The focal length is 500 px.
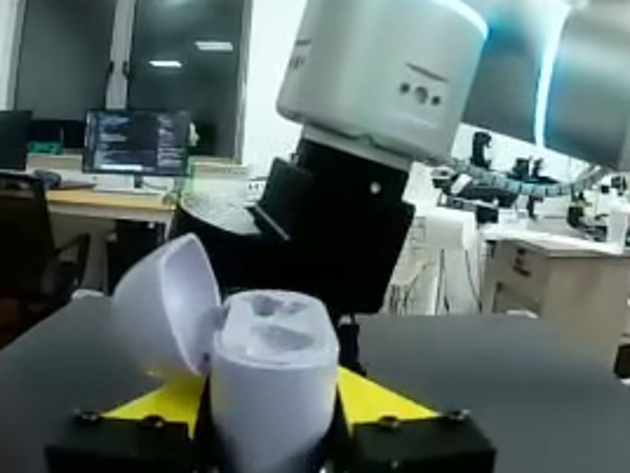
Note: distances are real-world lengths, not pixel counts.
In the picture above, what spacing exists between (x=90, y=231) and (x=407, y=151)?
2266mm

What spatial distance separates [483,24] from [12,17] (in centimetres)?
350.2

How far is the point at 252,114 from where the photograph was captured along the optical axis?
2787 mm

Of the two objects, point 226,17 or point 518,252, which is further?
point 226,17

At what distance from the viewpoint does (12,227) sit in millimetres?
1618

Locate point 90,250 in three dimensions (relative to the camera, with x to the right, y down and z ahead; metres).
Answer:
(-1.062, 0.084, 2.188)

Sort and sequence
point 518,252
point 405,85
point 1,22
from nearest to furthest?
point 405,85
point 518,252
point 1,22

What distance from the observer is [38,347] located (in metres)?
0.472

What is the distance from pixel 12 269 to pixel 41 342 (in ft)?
4.831

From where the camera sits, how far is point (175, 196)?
2.233 metres

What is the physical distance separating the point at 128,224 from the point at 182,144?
1.629 feet

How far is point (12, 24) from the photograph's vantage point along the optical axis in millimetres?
2665

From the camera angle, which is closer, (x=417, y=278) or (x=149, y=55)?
(x=417, y=278)

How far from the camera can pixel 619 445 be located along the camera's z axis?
1.109 feet

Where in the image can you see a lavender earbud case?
[271,382]

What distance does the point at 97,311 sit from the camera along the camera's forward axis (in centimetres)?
61.1

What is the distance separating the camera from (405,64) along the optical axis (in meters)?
0.206

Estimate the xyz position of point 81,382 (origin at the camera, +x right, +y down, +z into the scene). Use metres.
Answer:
(-0.215, 0.142, 0.415)
